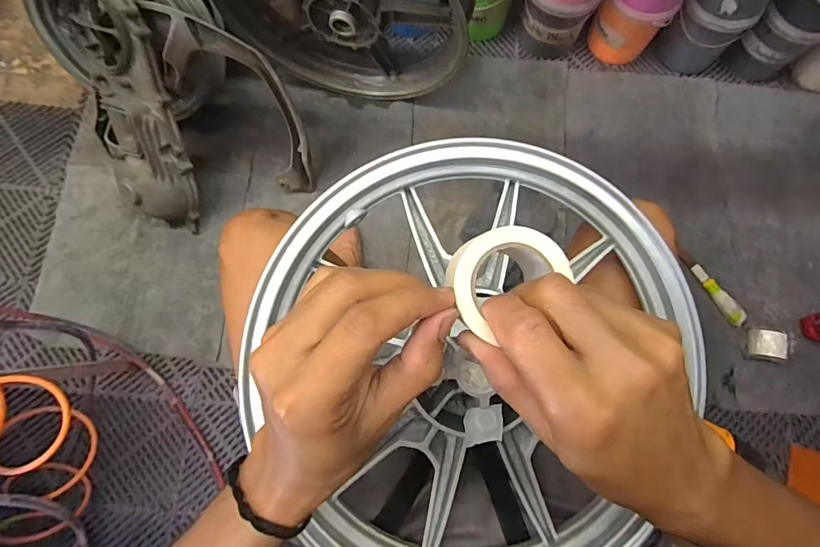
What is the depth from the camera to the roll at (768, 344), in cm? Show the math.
Edge pixels: (746, 345), (789, 345)
Physical span across the line of sight ≈ 8.6 cm
Span in pixels = 789 - 746 = 43 px
Focal length ≈ 430 px
Distance = focal length × physical span / span in pixels = 430 × 8.6 / 43 = 86.0 cm
